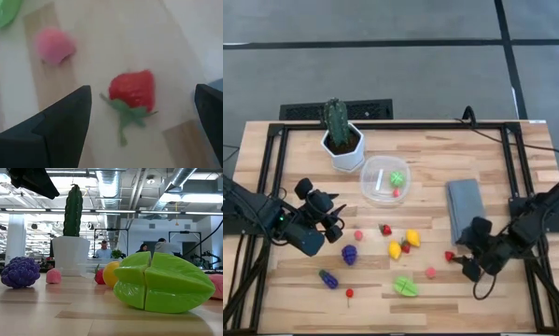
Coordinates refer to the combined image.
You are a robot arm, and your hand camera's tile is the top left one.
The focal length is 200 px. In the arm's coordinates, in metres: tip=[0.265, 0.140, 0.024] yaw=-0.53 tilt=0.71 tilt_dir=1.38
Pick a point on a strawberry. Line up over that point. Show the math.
Strawberry: at (132, 89)
Going straight down, the gripper lands at: (150, 97)
Gap right in the picture: about -0.010 m
Gap up in the picture: about 0.003 m
Picture right, in the arm's axes = (cos(yaw), sin(yaw)) = (cos(-0.53), sin(-0.53)) = (0.863, -0.506)
Picture up, in the arm's axes = (-sin(yaw), cos(yaw)) = (0.506, 0.863)
Move = gap right * picture right + gap up * picture up = -0.010 * (0.863, -0.506) + 0.003 * (0.506, 0.863) = (-0.007, 0.008) m
Target = tip + move = (0.265, 0.140) + (-0.007, 0.008) = (0.258, 0.148) m
Length of the move = sqrt((-0.007)^2 + 0.008^2) = 0.011 m
Lined up before moving (within 0.02 m)? 0.011 < 0.02, so yes
